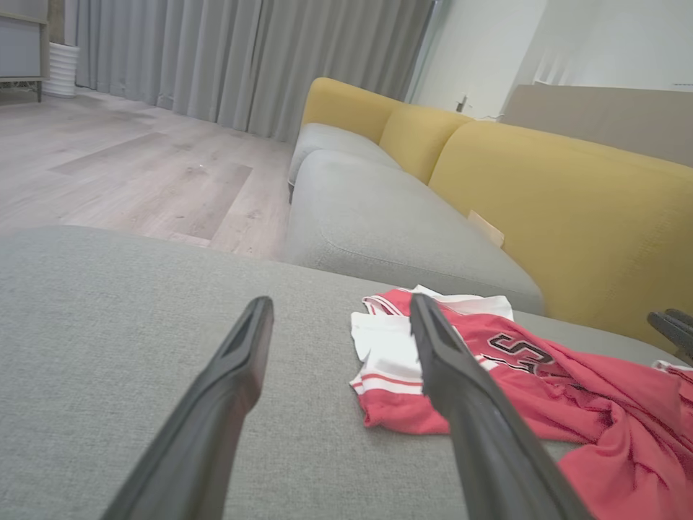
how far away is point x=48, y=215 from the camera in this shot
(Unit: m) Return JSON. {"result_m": 1.073}
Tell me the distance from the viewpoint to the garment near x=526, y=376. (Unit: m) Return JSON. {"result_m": 0.327}
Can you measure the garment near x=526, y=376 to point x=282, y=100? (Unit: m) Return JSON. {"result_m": 3.690}
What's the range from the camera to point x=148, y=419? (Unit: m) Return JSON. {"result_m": 0.209}
